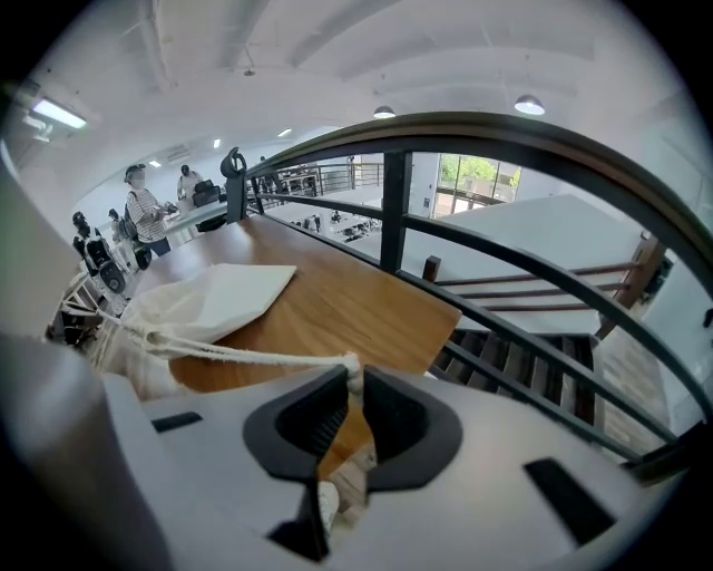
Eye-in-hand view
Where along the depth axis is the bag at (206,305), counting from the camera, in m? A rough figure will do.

0.25 m

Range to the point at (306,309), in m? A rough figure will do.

0.25 m

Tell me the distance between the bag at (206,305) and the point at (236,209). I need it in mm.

917 mm

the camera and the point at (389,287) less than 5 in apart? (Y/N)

N

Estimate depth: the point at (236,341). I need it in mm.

201 mm

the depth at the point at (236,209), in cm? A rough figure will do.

86 cm

